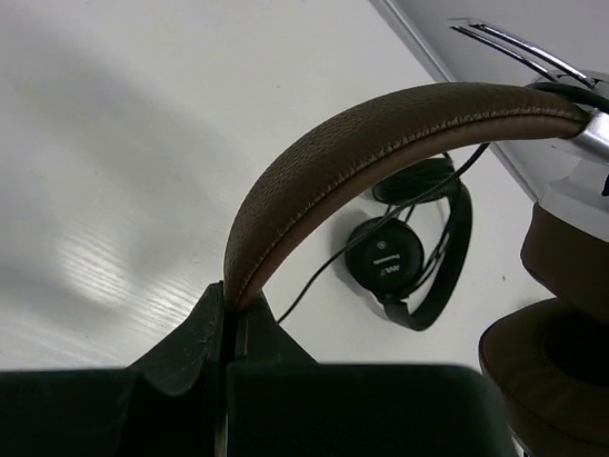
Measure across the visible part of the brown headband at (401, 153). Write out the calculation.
Physical size ≈ 8.4 cm
Edge pixels: (227, 244), (525, 89)
Size in pixels = sqrt((525 - 227)^2 + (244 - 89)^2) = 336 px
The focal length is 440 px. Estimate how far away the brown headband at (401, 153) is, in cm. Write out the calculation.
Distance from the camera = focal length * physical size / size in pixels = 440 * 8.4 / 336 = 11.0 cm
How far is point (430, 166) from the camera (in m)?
0.382
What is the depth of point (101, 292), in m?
0.288
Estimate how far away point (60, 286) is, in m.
0.273
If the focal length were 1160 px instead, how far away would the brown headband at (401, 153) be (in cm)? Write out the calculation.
Distance from the camera = focal length * physical size / size in pixels = 1160 * 8.4 / 336 = 29.0 cm
